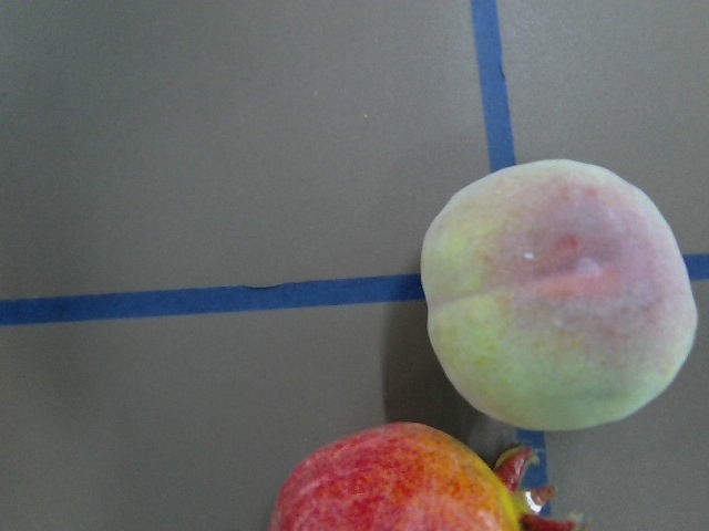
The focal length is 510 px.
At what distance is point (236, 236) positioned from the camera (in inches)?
7.78

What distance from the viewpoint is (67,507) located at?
0.192m

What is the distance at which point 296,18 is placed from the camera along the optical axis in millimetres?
204

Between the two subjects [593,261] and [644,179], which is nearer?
[593,261]

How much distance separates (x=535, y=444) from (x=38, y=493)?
18.7cm

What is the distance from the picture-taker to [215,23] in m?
0.206

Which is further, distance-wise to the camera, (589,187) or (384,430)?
(384,430)

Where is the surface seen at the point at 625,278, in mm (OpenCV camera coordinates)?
(66, 4, 125)

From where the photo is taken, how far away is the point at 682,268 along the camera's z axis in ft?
0.438

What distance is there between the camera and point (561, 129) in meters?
0.197

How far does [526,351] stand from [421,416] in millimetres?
73

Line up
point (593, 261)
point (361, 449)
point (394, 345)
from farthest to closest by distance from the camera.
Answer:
1. point (394, 345)
2. point (361, 449)
3. point (593, 261)

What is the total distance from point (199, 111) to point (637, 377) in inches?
6.93

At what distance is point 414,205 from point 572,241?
77 mm

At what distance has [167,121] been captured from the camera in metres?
0.203

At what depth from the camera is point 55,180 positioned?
0.202 meters

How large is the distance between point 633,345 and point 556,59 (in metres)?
0.126

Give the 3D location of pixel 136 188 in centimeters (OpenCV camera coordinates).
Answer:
(-8.6, -2.9, 20.1)

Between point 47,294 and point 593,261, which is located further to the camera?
point 47,294

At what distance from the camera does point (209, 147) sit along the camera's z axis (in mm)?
201

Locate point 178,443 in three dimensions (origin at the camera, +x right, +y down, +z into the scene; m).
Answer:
(-0.066, 0.068, 0.192)

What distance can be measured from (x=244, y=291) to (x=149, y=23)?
11.6 centimetres

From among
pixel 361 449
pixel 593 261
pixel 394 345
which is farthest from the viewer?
pixel 394 345
